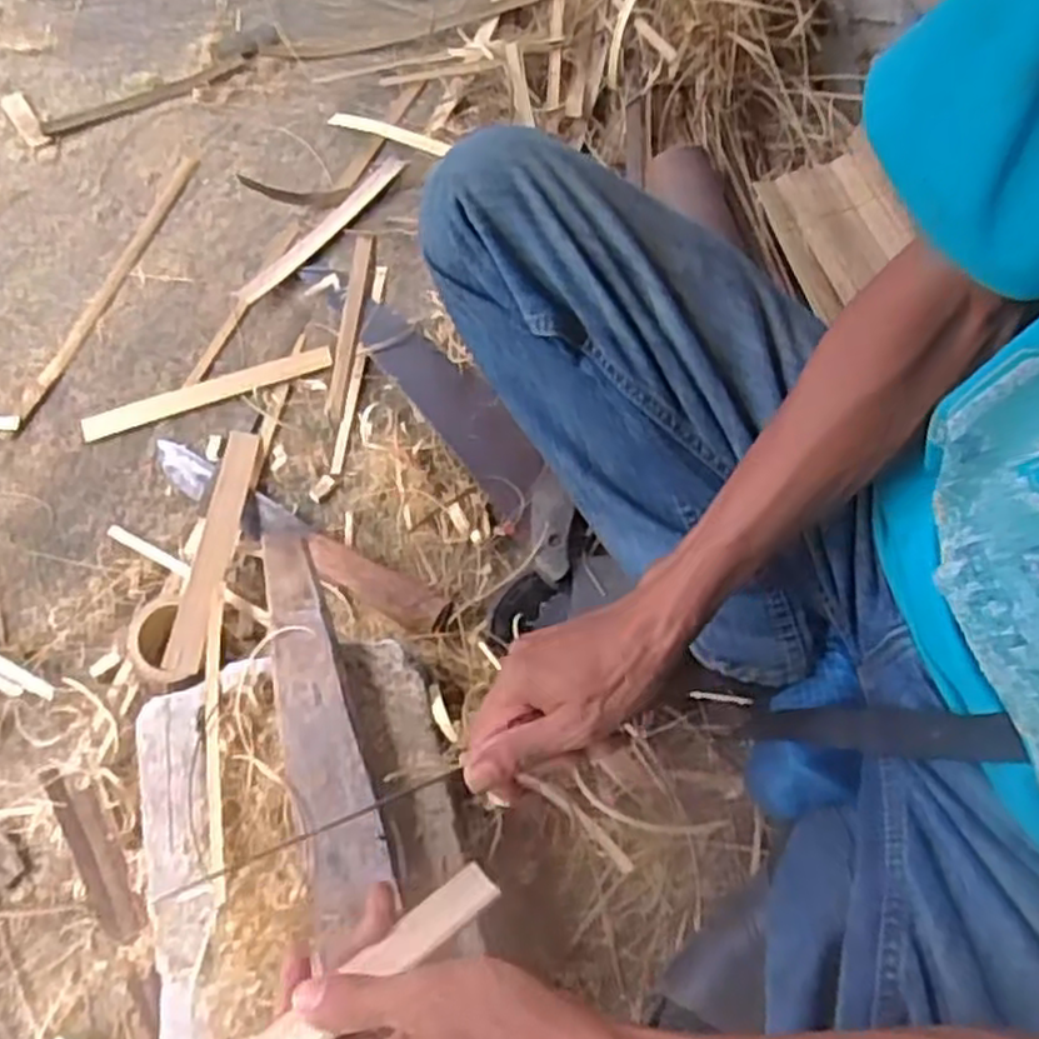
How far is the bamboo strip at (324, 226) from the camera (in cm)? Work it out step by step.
Endpoints: (238, 308), (403, 158)
Actual size: about 23.2 cm
Size in the image = sqrt((403 - 238)^2 + (308 - 158)^2) = 223 px
Focal length: about 900 px
Distance = focal length * actual size / size in the image = 900 * 23.2 / 223 = 93.6 cm
